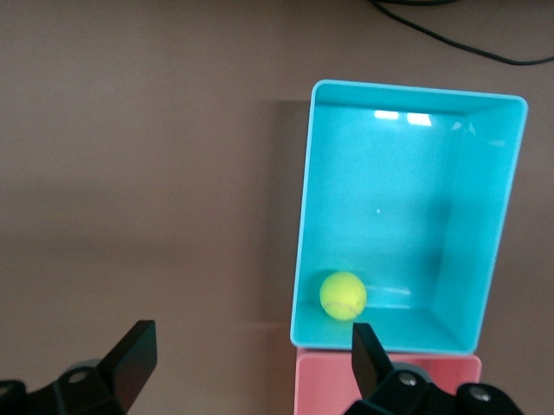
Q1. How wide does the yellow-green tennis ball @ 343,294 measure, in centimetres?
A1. about 6 centimeters

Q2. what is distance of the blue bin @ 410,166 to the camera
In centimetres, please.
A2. about 48 centimeters

